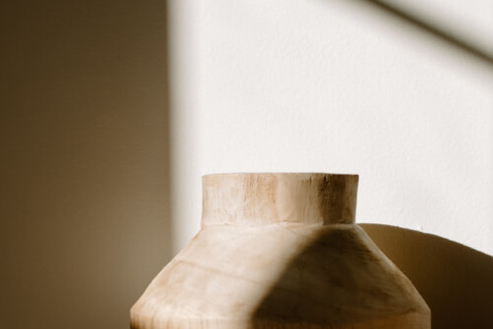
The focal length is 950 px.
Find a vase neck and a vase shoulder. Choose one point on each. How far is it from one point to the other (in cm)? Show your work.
Vase neck: pixel (278, 199), depth ≈ 48.6 cm
Vase shoulder: pixel (281, 277), depth ≈ 46.2 cm
Offset across the image ≈ 3.9 cm
Depth offset = 48.6 - 46.2 = 2.4 cm
Straight-line distance = sqrt(offset across the image^2 + depth offset^2) = sqrt(3.9^2 + 2.4^2) = 4.6 cm
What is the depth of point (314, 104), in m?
0.617
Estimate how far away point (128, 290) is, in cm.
61.4
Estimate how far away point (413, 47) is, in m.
0.617
